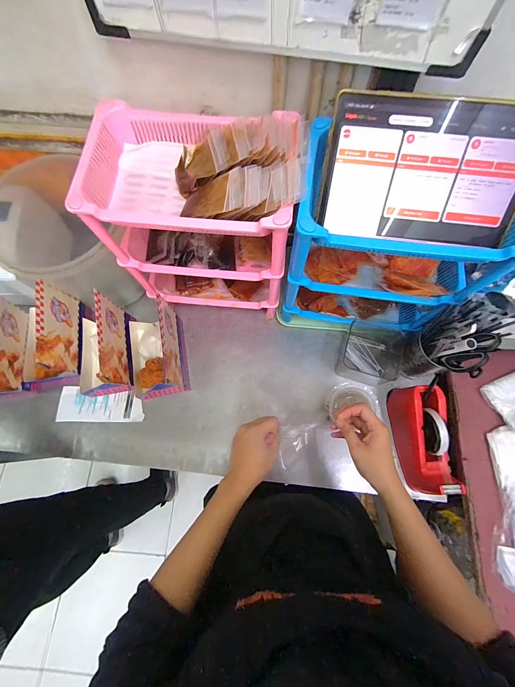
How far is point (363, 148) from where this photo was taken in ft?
1.16

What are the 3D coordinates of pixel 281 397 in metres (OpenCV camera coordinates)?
(0.056, 0.126, 0.642)

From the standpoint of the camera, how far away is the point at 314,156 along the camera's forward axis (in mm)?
390

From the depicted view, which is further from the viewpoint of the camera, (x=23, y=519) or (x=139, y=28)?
(x=23, y=519)

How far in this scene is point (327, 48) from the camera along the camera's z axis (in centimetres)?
35.8

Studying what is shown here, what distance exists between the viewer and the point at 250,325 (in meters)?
0.68

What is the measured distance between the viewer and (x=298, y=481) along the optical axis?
22.35 inches

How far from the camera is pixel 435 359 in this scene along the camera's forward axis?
518 mm

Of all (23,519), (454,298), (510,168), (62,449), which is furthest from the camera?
(23,519)

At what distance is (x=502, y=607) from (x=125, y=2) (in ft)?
3.51

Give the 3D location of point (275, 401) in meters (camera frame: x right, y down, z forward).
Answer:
(0.041, 0.132, 0.634)

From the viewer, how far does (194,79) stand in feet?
1.43

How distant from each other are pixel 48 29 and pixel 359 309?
2.331 ft

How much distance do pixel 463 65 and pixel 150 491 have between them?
1407 mm

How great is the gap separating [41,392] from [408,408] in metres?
0.80

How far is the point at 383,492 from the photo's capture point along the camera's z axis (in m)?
0.36

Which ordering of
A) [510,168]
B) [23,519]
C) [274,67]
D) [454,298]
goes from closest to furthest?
[510,168] → [274,67] → [454,298] → [23,519]

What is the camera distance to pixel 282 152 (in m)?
0.38

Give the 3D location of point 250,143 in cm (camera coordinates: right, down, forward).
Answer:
(-1.0, -28.5, 39.4)

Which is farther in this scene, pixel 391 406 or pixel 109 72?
pixel 391 406

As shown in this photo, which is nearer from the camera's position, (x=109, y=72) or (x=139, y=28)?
(x=139, y=28)

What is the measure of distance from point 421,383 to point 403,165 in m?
0.45

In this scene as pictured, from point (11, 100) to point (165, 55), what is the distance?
30.4 centimetres
